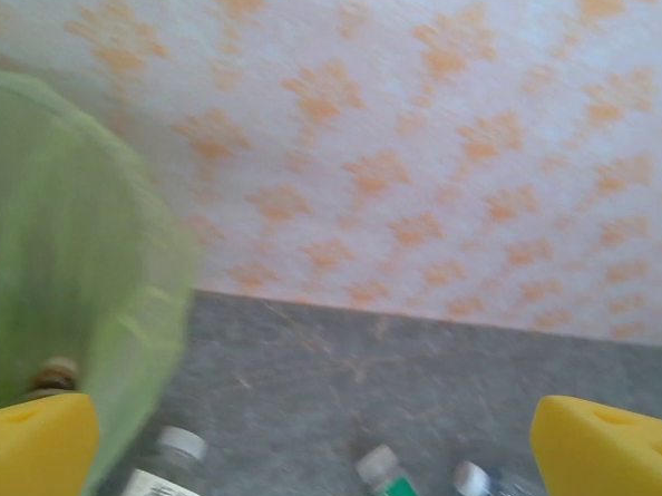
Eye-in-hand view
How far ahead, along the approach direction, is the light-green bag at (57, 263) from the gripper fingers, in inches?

Around 8.0in

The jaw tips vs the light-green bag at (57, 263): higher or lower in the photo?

Lower

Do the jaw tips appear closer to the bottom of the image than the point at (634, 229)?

Yes

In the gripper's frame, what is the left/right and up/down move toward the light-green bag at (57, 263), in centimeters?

18.2cm to the left; 7.0cm down

